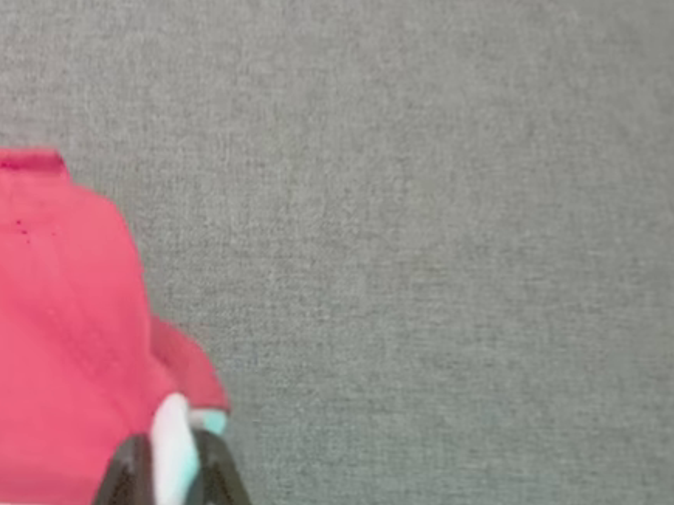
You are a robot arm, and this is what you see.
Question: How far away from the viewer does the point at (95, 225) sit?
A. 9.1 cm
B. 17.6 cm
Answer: B

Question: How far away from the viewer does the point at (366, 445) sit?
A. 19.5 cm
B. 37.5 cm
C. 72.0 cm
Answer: A

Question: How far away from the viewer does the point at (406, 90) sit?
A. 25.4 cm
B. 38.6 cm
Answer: A

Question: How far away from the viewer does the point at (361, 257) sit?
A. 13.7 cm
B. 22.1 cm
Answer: B

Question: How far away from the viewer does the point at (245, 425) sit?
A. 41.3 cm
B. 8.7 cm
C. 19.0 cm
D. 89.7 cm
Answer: C

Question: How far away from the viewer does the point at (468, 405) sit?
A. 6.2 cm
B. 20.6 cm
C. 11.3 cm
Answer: B

